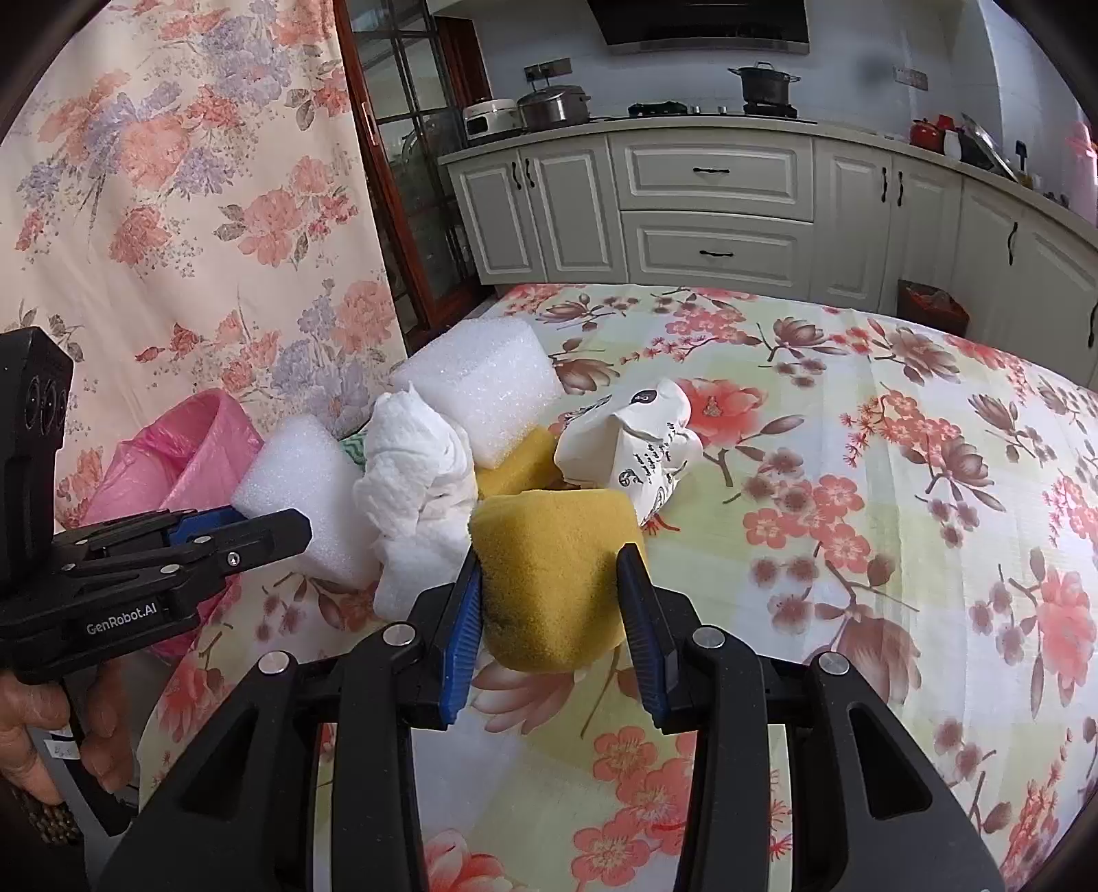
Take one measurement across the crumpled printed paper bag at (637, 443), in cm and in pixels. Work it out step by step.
Real size ≈ 5.7 cm
Edges: (589, 407), (680, 476)
Size in the image = √((680 - 589)² + (476 - 407)²) = 114 px
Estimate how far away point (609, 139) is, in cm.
121.8
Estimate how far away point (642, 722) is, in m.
0.14
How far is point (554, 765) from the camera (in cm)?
13.2
